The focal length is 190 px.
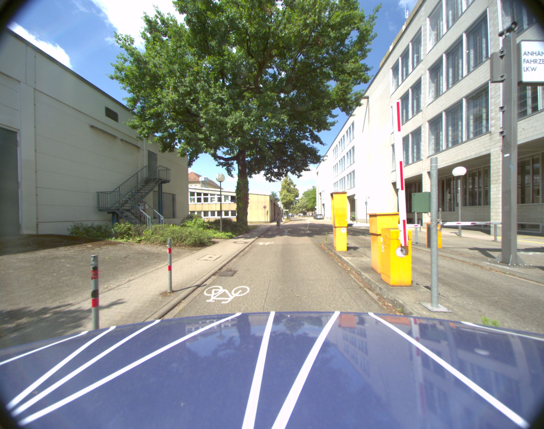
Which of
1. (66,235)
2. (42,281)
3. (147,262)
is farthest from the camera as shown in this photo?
(66,235)

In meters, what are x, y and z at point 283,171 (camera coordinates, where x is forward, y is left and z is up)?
(20.06, -1.11, 4.70)

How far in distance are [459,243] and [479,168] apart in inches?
396

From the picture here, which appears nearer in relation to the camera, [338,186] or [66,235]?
[66,235]

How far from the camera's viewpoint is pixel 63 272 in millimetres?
4693

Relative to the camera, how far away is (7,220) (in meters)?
7.35

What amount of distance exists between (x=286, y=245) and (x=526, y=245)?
1011 cm

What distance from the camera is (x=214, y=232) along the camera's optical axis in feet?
41.7

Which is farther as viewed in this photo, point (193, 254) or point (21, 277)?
point (193, 254)

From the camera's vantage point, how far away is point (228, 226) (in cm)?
1357

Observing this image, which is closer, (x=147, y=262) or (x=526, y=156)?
(x=147, y=262)

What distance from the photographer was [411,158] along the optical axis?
58.2ft

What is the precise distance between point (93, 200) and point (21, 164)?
3.14 meters

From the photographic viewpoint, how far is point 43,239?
7.45 metres

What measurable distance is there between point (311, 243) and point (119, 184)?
12.5 meters

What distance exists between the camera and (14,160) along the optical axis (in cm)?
757

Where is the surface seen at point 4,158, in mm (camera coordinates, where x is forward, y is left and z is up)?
(7295, 10270, 2226)

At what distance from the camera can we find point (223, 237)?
1103 cm

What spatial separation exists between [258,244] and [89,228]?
363 inches

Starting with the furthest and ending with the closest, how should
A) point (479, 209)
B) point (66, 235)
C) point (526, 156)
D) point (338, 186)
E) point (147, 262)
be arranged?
point (338, 186) → point (479, 209) → point (526, 156) → point (66, 235) → point (147, 262)

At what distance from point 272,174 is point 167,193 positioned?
9.81 meters

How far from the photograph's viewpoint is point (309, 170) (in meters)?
18.4

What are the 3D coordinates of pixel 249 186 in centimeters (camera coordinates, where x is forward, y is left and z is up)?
(1499, 188, 239)
